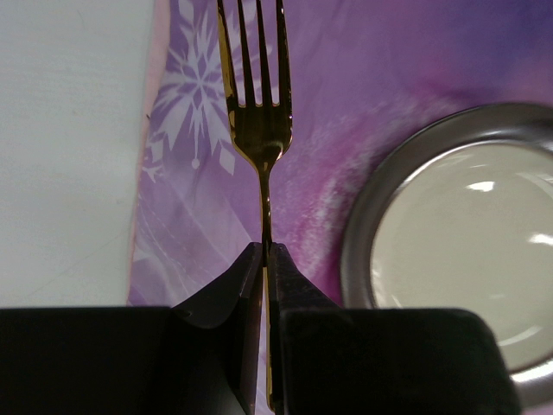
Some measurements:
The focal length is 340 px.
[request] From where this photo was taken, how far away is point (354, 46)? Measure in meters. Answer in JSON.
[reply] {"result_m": 0.239}
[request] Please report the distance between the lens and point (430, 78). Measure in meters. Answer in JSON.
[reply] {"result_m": 0.240}
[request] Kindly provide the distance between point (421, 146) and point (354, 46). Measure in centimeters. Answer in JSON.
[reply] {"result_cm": 8.6}
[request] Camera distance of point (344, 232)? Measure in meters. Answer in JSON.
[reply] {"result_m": 0.253}
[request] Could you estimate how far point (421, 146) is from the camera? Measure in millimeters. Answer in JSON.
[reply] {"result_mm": 230}
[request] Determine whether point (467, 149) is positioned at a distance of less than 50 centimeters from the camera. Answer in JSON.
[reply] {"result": true}
